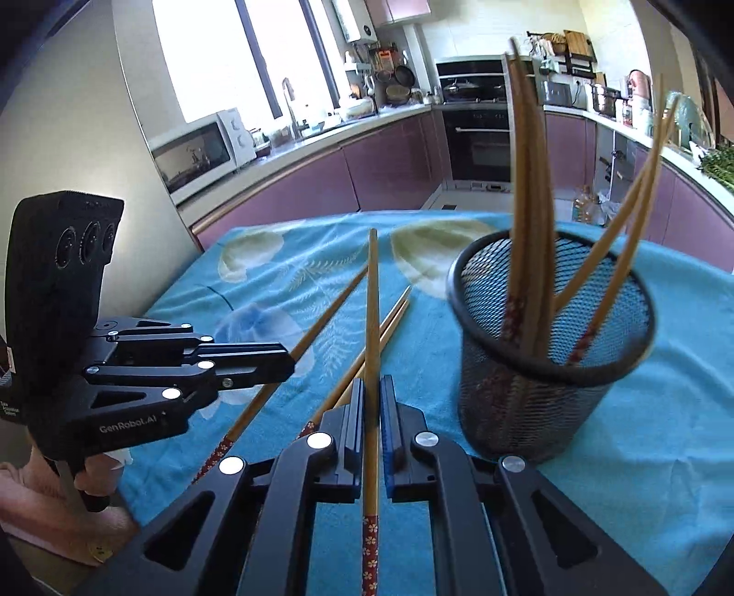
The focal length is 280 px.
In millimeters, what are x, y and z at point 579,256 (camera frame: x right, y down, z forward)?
(105, -30, 110)

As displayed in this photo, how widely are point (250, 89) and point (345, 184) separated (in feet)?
3.435

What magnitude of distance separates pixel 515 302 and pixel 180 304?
0.436m

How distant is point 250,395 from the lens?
215mm

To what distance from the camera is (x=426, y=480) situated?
0.223 feet

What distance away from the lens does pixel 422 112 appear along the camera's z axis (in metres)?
1.700

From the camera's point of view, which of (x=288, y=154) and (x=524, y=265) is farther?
(x=288, y=154)

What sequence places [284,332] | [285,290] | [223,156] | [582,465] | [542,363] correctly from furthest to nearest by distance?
[223,156] → [285,290] → [284,332] → [582,465] → [542,363]

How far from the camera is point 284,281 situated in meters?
0.322

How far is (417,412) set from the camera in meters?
0.099

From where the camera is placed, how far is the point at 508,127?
5.360 ft

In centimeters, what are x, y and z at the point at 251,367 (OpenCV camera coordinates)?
(-6.2, 2.6, 13.7)

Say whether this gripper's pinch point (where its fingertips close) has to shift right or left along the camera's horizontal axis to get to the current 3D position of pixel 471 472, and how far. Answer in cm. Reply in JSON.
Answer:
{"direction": "right", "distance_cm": 2.7}

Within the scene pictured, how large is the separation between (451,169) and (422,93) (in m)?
0.873

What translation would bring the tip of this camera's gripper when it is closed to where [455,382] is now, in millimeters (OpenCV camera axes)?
(58, 8, 53)

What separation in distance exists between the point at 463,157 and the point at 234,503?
255.9 centimetres

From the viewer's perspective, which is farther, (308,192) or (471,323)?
(308,192)

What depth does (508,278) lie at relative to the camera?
12.3cm

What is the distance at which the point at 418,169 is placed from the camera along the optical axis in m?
1.856

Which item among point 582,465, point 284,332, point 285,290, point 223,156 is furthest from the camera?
point 223,156

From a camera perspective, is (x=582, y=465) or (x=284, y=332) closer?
(x=582, y=465)

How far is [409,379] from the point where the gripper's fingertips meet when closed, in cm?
7.0

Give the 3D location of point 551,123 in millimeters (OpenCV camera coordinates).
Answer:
(1374, -1470, 1408)

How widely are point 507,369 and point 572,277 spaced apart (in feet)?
0.223

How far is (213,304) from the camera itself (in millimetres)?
337

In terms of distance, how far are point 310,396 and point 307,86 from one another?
2.374m

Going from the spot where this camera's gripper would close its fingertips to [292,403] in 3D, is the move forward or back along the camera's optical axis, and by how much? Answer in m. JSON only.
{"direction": "forward", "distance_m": 0.072}
